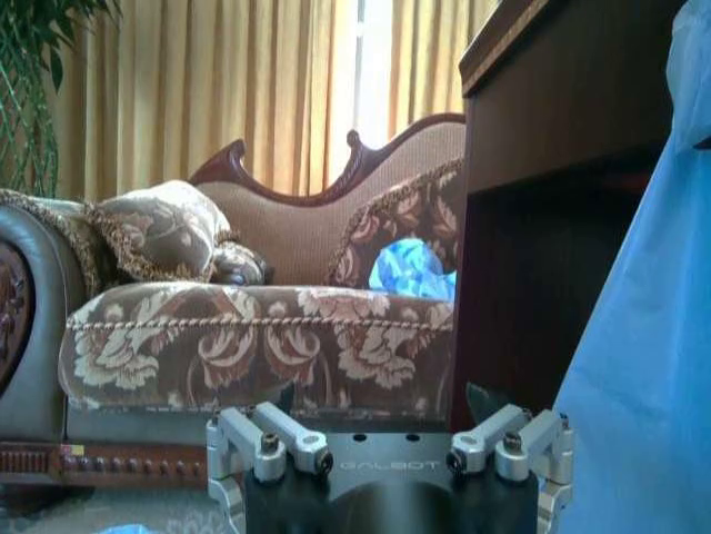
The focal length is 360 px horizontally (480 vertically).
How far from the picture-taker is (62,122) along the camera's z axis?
7.218 ft

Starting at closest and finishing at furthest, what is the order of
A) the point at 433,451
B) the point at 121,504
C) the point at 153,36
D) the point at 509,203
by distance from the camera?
1. the point at 433,451
2. the point at 509,203
3. the point at 121,504
4. the point at 153,36

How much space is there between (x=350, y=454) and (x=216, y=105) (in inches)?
97.14

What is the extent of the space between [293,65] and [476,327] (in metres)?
2.122

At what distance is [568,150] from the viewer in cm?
33.6

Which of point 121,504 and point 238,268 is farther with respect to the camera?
point 238,268

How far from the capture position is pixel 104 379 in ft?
2.696

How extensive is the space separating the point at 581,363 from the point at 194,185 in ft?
5.970

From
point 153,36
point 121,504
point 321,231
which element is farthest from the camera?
point 153,36

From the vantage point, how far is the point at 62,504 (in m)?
0.968

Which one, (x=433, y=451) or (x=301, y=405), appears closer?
(x=433, y=451)

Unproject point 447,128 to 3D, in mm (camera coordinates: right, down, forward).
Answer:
(458, -566, 1872)

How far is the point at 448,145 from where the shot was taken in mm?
1834

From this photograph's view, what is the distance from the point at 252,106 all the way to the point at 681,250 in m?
2.403

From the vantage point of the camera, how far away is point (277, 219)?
1724 mm

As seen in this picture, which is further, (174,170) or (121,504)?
(174,170)

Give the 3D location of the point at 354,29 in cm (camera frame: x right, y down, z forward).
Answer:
(-2.5, -116.6, 229.2)

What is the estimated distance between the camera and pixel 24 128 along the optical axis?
2.049 m

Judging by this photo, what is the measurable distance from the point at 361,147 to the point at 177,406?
51.21 inches

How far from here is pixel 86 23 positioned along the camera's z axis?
2175 mm

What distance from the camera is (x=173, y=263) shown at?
1028mm

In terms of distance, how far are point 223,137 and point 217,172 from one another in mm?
584

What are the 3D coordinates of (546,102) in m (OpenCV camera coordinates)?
(0.194, -0.133, 0.372)
